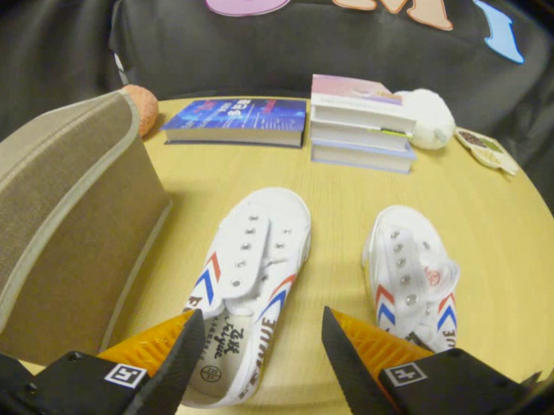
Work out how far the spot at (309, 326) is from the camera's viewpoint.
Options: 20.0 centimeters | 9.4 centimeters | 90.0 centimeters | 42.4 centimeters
20.0 centimeters

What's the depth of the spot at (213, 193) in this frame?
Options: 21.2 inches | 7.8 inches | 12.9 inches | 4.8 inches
12.9 inches

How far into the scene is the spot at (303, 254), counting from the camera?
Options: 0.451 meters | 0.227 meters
0.227 meters

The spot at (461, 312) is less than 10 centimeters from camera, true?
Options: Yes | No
No

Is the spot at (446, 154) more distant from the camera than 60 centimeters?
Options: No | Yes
No

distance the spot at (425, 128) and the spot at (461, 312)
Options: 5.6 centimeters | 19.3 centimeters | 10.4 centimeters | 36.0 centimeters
36.0 centimeters

